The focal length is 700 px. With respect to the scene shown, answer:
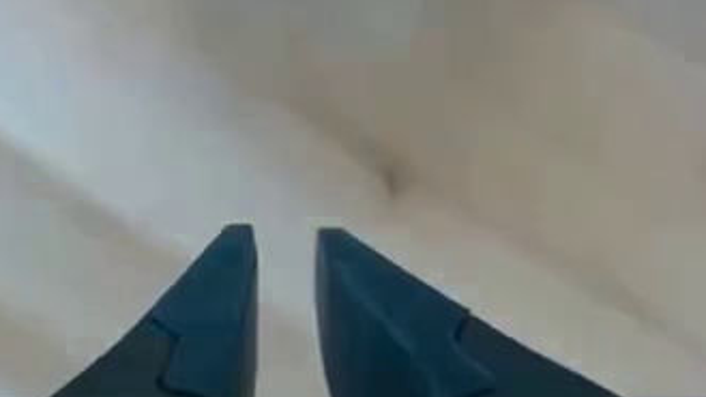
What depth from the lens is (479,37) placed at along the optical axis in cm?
14.5

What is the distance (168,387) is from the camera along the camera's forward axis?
0.197 ft

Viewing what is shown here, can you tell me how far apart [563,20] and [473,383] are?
0.10m

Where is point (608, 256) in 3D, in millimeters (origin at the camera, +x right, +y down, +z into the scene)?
(51, 11, 154)

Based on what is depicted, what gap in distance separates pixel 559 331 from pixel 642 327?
1.6 centimetres

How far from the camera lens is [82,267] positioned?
0.17 m

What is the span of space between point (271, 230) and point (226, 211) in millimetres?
12

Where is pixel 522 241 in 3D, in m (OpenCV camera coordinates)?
(0.035, 0.009, 0.156)

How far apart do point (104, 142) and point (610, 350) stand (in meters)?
0.12

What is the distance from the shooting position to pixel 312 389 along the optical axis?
17.4cm

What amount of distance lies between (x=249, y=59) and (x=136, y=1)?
0.03 meters

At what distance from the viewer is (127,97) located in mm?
160

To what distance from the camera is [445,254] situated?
0.16m

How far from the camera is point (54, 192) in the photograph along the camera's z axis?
170 mm

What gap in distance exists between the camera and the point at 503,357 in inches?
2.74

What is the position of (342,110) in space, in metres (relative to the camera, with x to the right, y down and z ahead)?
(-0.003, -0.019, 0.153)

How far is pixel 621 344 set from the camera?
159 mm

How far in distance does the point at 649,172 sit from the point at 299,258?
7.5 cm
